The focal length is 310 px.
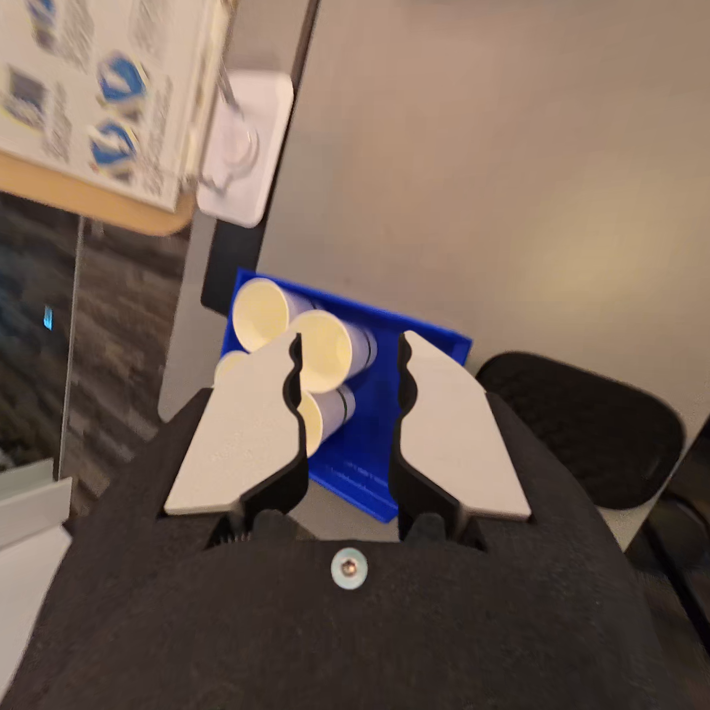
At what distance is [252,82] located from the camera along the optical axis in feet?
1.611

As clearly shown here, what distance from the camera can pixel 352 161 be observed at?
1.398 ft

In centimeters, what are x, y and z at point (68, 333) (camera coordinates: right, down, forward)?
(-222.9, -15.9, 236.1)

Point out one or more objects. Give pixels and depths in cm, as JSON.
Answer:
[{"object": "black chair", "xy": [580, 430], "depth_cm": 31.3}]

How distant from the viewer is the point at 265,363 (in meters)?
0.104

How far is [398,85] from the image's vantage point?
393mm

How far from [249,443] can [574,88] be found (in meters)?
0.453

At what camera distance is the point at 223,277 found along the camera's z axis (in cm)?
54.7

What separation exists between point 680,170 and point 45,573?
3.625 meters

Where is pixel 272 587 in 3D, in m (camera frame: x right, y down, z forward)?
(-0.013, 0.036, 0.047)

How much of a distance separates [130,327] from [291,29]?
204.7cm

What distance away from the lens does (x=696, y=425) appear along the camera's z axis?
289mm

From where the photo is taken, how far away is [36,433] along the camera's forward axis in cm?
279.3

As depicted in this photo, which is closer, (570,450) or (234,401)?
(234,401)

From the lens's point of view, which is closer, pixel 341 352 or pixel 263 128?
pixel 341 352

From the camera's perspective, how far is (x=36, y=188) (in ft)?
1.009

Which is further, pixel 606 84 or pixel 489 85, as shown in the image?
pixel 489 85

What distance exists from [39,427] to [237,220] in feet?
11.724
